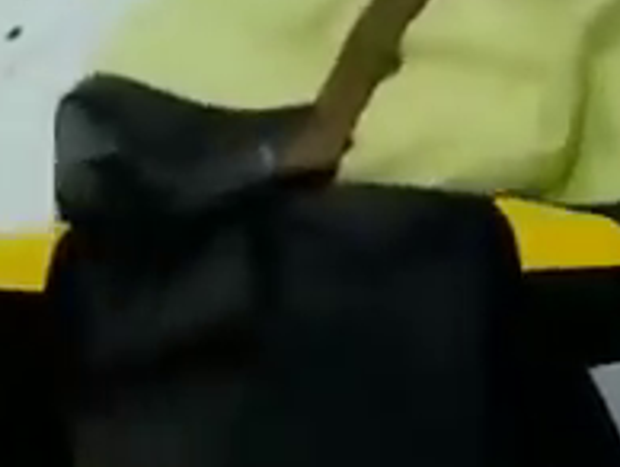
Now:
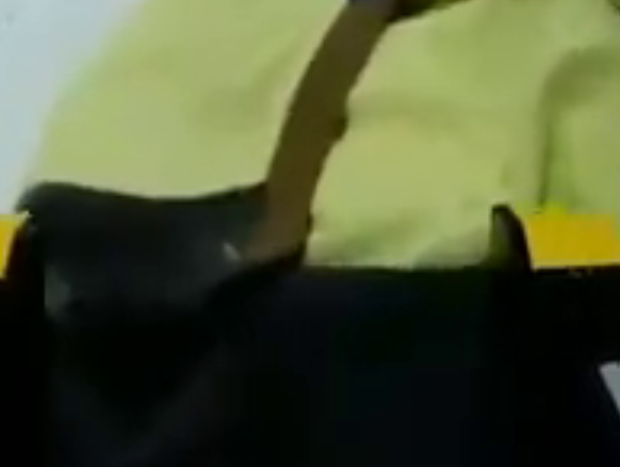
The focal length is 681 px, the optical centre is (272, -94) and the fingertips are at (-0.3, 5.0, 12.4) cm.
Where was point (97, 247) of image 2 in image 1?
[136, 138]
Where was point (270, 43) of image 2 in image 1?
out of view
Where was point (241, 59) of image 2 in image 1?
out of view
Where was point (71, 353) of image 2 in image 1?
[99, 242]
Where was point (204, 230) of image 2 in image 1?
[244, 137]
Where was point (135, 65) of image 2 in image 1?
out of view
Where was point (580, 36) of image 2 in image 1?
out of view
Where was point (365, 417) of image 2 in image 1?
[373, 336]
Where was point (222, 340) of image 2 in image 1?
[247, 247]
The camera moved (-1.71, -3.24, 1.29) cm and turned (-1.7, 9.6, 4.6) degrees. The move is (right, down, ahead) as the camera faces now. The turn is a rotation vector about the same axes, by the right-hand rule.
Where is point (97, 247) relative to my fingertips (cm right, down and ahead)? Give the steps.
Match in image 1: (136, 138)
Lens distortion: too large to triangulate
Depth: about 17.7 cm
Right of the camera: about -5.1 cm
Down from the camera: about 10.0 cm
Offset = (right, down, depth) - fingertips = (-5.1, 10.0, 17.7) - (-0.3, 5.0, 12.4) = (-4.8, 5.0, 5.3) cm
Is that point where the fingertips would close? no
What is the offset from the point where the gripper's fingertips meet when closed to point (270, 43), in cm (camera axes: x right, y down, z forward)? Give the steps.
Match in image 1: out of view, so can't triangulate
Depth: about 26.8 cm
Right of the camera = (x - centre x) * depth / focal length = (270 - 272) * 26.8 / 681 = -0.1 cm
Down from the camera = (y - centre y) * depth / focal length = (43 - (-94)) * 26.8 / 681 = 5.4 cm
Offset = (right, down, depth) - fingertips = (-0.1, 5.4, 26.8) - (-0.3, 5.0, 12.4) = (0.2, 0.4, 14.4) cm
Is that point where the fingertips would close? no
